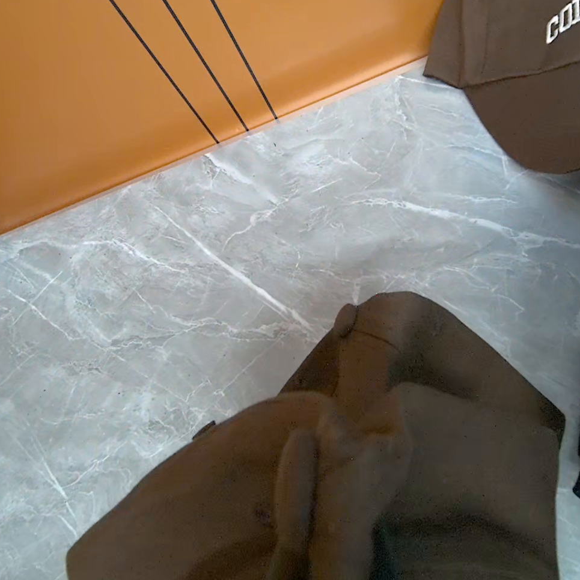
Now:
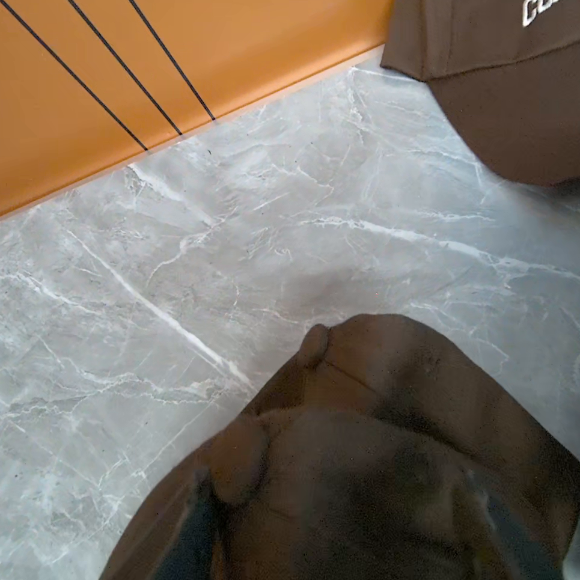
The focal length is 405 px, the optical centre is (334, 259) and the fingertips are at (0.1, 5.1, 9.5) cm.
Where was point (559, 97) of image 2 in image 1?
[574, 101]
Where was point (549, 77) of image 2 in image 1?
[566, 86]
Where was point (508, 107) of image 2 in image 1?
[531, 110]
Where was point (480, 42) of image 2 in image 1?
[509, 56]
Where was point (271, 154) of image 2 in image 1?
[328, 147]
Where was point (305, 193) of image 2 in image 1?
[357, 178]
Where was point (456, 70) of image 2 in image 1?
[488, 79]
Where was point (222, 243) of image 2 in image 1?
[285, 218]
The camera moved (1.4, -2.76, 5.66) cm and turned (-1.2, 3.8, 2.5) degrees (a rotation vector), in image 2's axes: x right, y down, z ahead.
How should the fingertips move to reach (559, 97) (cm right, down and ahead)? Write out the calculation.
Same point in image 1: (574, 101)
Lens distortion: small
Corrected for the turn = (574, 101) rotated by (1.2, -3.8, -2.5) degrees = (534, 87)
Disparity in x = 534 - 559 = -25 px
Pixels from centre = 534 - 334 = 200 px
Depth = (focal length * move right - pixels from centre * move ahead) / disparity = (405 * 1.4 - 200 * 5.66) / (-25) = (567 - 1132) / (-25) = -565 / (-25) = 22.6 cm
Right of the camera ~ 12.7 cm
Down from the camera ~ -8.4 cm
From the fingertips = (right, down, depth) - fingertips = (12.7, -8.4, 22.6) - (0.1, 5.1, 9.5) = (12.6, -13.5, 13.1) cm
Would the fingertips close on that exact spot? no
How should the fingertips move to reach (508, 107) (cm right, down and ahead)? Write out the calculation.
Same point in image 1: (531, 110)
Lens distortion: small
Corrected for the turn = (531, 110) rotated by (1.2, -3.8, -2.5) degrees = (494, 97)
Disparity in x = 494 - 508 = -14 px
Pixels from centre = 494 - 334 = 160 px
Depth = (focal length * move right - pixels from centre * move ahead) / disparity = (405 * 1.4 - 160 * 5.66) / (-14) = (567 - 905.6) / (-14) = -338.6 / (-14) = 24.2 cm
Right of the camera ~ 10.4 cm
Down from the camera ~ -8.4 cm
From the fingertips = (right, down, depth) - fingertips = (10.4, -8.4, 24.2) - (0.1, 5.1, 9.5) = (10.3, -13.5, 14.7) cm
Would the fingertips close on that exact spot? no
